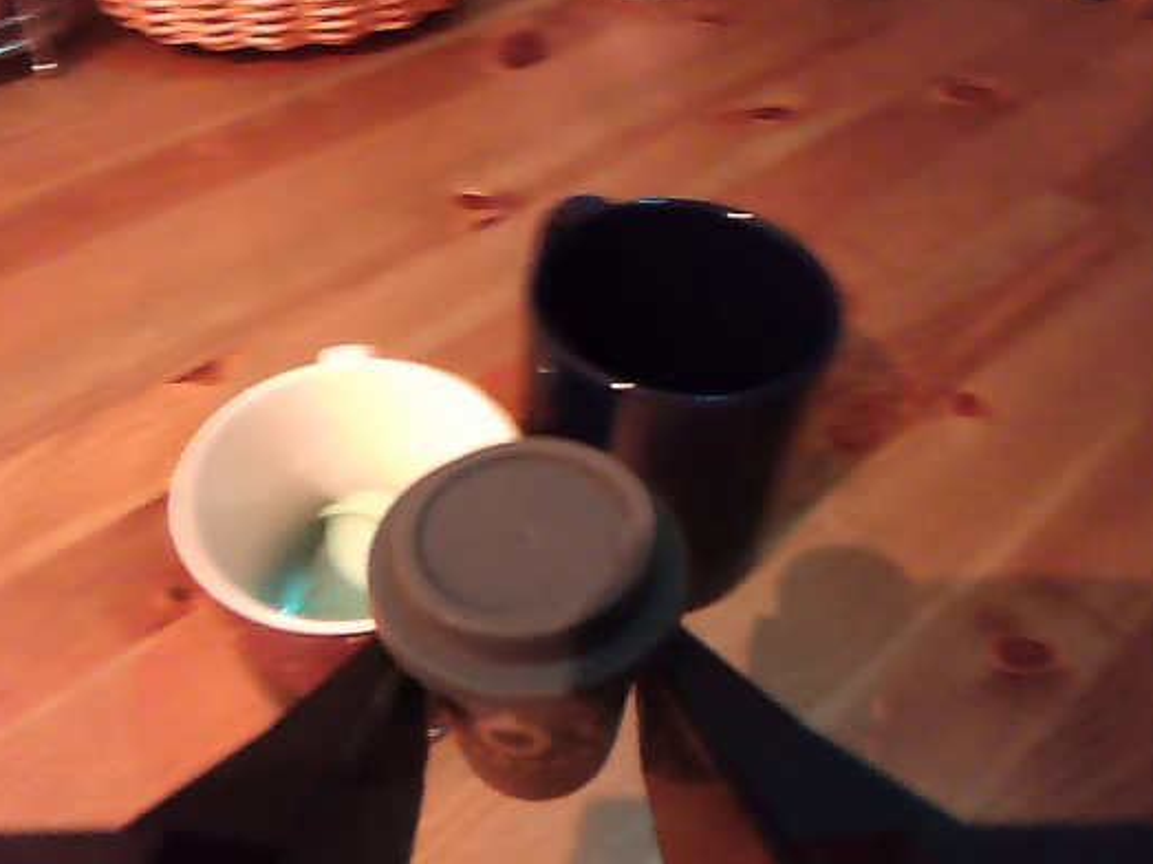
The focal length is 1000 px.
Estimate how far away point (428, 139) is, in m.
0.481
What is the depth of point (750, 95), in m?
0.514
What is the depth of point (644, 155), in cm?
47.5
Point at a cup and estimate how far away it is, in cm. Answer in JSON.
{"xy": [287, 479], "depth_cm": 27.8}
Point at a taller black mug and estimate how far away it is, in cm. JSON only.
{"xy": [684, 320], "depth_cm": 31.1}
